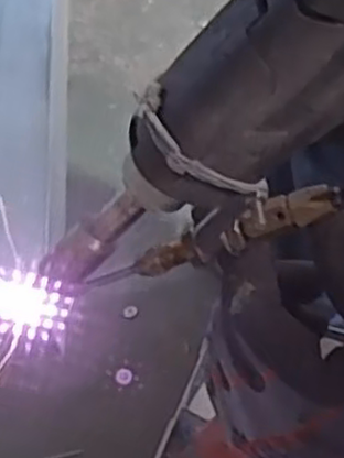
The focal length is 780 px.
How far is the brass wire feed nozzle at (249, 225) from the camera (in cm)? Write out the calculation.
Opposite edges: (133, 265), (339, 196)
Actual size ≈ 8.5 cm
Size in the image = sqrt((339 - 133)^2 + (265 - 196)^2) = 217 px
Distance = focal length * actual size / size in the image = 780 * 8.5 / 217 = 30.6 cm
